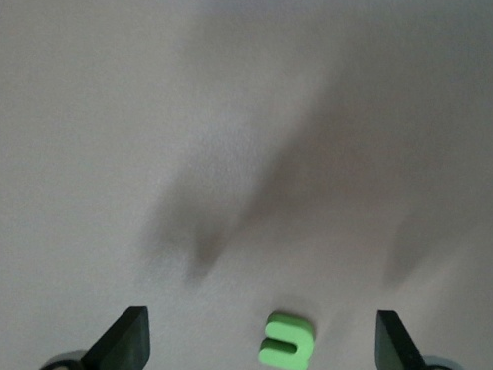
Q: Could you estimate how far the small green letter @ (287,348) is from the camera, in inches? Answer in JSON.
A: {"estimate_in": 7}
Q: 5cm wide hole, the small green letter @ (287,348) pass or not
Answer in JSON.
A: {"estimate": true}
